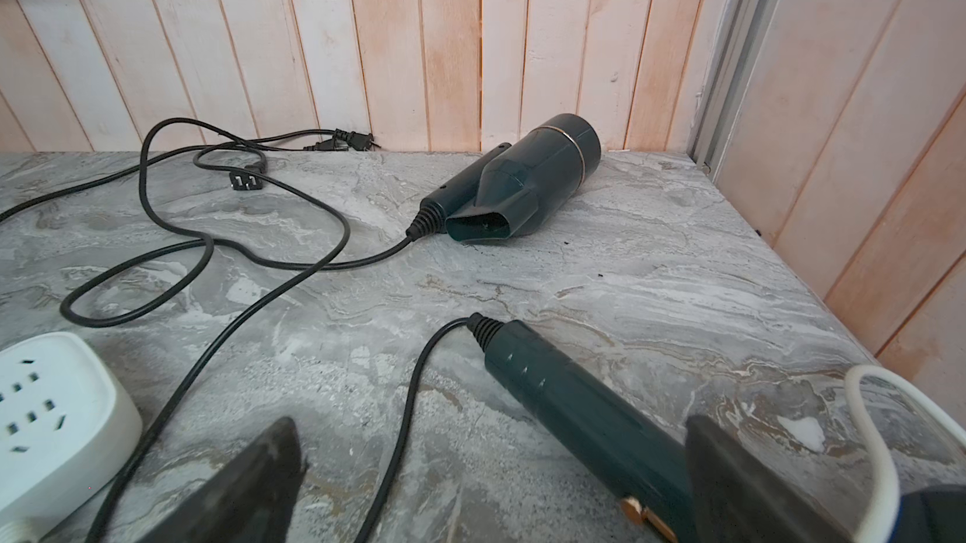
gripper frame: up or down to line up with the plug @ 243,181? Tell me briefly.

Move down.

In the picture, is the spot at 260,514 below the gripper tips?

Yes.

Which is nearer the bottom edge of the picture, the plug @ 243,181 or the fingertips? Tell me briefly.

The fingertips are nearer the bottom of the picture than the plug @ 243,181.

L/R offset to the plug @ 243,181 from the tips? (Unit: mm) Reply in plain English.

257 millimetres to the left to line up with the plug @ 243,181.

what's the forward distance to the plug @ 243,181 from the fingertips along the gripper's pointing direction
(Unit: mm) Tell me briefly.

Close to 304 millimetres.

